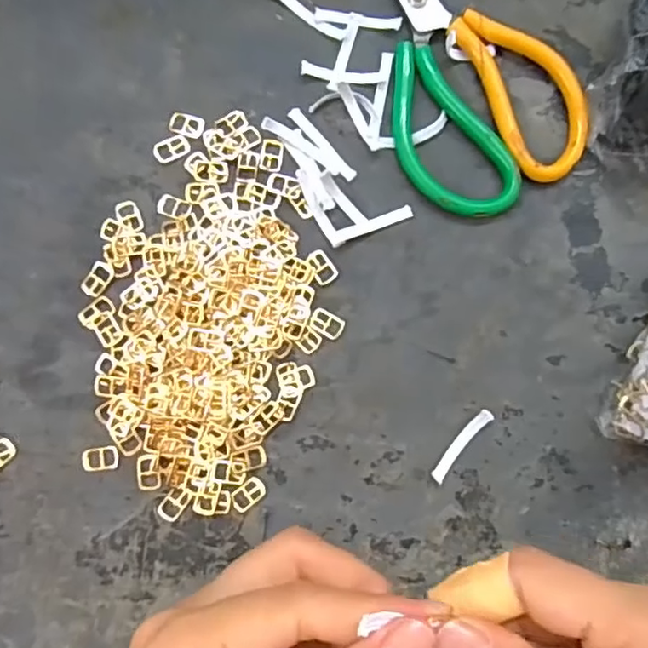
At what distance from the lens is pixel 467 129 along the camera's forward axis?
1.056 feet

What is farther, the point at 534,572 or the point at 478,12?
the point at 478,12

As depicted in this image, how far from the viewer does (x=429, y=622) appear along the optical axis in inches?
6.70

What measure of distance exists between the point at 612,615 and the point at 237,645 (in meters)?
0.10

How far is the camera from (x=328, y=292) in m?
0.33

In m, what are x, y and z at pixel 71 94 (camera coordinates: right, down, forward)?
(-0.135, -0.124, 0.331)

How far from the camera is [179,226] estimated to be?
1.069 feet

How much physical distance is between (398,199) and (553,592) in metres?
0.21

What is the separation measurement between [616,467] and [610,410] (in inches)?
1.18

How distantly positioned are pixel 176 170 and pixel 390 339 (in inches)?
5.76

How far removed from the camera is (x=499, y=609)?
0.572 ft

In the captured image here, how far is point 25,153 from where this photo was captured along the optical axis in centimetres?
32.9

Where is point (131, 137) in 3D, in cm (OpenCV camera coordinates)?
(-10.3, -10.1, 33.1)

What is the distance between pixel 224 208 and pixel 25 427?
153 mm

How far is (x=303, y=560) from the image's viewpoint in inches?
7.64

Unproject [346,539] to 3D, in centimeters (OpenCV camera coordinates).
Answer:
(1.3, 11.1, 31.7)

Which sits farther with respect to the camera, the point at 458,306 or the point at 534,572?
the point at 458,306

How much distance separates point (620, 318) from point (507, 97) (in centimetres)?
13.4

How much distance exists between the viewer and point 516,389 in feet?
1.06

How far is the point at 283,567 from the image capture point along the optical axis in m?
0.19
